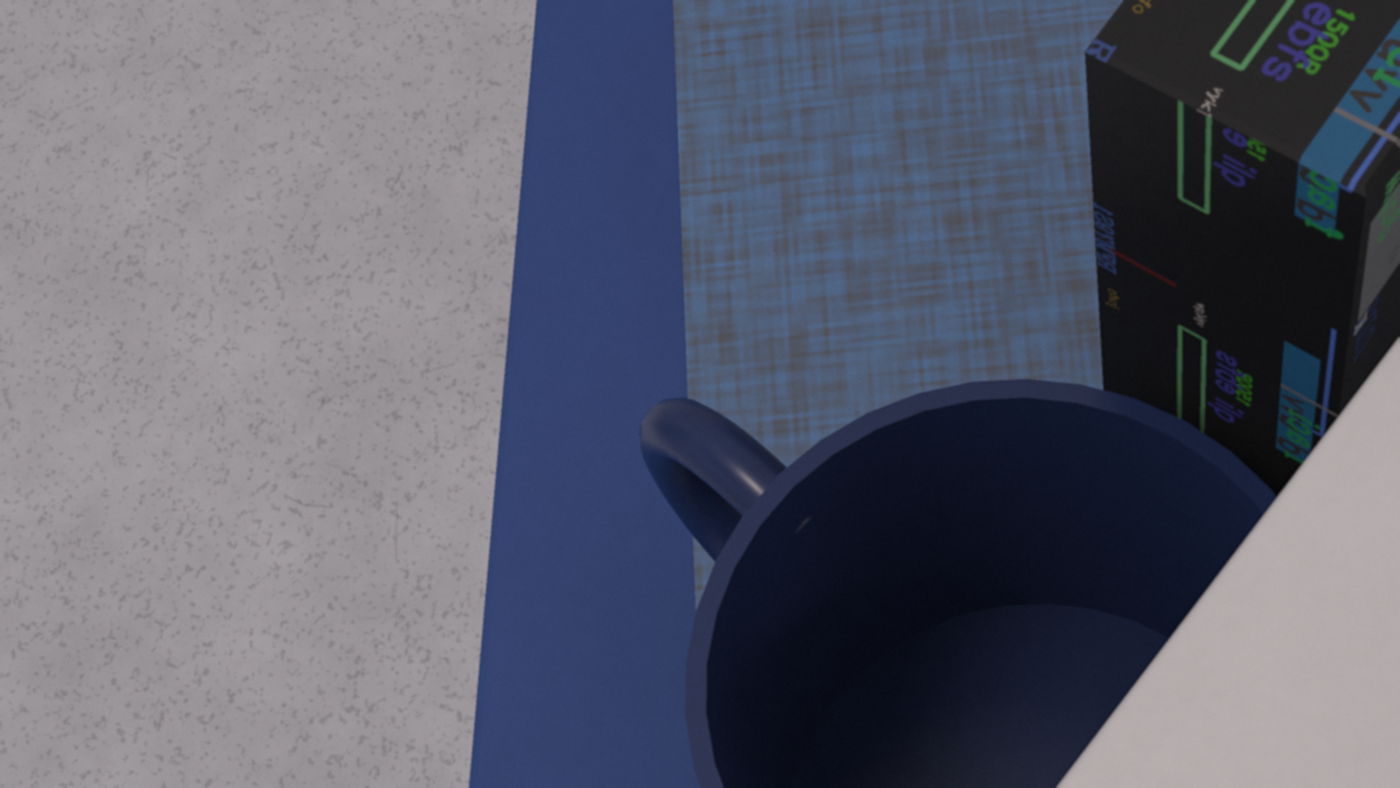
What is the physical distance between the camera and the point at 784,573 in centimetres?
41.6

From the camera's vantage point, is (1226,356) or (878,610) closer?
(1226,356)

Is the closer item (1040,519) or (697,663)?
(697,663)

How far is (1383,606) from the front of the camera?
18.9 cm

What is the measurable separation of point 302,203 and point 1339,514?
1.240m

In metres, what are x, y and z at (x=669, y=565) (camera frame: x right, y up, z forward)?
(-0.005, -0.031, 0.493)

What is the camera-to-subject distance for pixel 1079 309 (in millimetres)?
501

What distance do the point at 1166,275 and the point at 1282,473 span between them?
4.6 cm

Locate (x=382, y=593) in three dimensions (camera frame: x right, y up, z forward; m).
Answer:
(-0.151, -0.095, 1.302)

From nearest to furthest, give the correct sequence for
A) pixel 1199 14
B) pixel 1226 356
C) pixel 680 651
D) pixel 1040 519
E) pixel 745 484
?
pixel 1199 14 → pixel 1226 356 → pixel 745 484 → pixel 1040 519 → pixel 680 651

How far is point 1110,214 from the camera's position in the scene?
0.360 metres

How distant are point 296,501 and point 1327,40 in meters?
1.047

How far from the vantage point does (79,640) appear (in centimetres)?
131.6

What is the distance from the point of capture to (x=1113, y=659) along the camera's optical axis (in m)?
0.468

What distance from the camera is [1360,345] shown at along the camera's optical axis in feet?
1.165

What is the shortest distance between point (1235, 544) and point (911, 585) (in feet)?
0.218

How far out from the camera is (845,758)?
0.467 m
